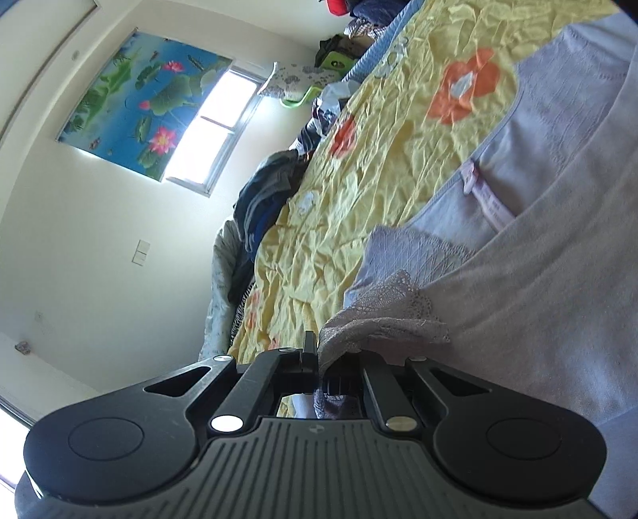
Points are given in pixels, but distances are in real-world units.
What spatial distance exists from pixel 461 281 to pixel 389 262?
0.077 m

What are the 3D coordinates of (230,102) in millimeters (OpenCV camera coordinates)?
(-694, -1341, 2087)

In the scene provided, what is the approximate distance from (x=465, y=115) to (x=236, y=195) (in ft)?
6.867

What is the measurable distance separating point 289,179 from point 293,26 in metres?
2.284

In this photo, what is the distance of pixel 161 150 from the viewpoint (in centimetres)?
190.7

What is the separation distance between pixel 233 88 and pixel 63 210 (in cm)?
170.1

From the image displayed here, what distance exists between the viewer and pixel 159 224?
194.3 cm

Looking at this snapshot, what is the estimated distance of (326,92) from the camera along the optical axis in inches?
27.75

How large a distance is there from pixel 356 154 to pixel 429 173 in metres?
0.212

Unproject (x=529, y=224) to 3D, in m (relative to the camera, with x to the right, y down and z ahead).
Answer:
(0.101, -0.020, 0.112)

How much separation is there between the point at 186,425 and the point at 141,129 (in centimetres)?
248.0

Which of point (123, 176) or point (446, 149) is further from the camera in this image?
point (123, 176)

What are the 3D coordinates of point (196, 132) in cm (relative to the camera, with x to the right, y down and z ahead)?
(-92.4, -104.2, 201.6)

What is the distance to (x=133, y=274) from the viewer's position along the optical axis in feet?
6.187

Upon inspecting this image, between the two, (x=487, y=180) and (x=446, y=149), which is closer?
(x=487, y=180)

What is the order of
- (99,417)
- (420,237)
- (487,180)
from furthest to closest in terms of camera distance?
(420,237), (487,180), (99,417)

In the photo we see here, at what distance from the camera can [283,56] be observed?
217.8cm

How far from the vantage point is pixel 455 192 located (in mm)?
179

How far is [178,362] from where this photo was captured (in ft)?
6.525

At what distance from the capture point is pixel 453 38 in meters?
0.245

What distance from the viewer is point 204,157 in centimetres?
205.1

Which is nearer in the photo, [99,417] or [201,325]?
[99,417]

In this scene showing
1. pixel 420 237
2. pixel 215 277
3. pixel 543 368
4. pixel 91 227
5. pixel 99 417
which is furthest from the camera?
pixel 91 227
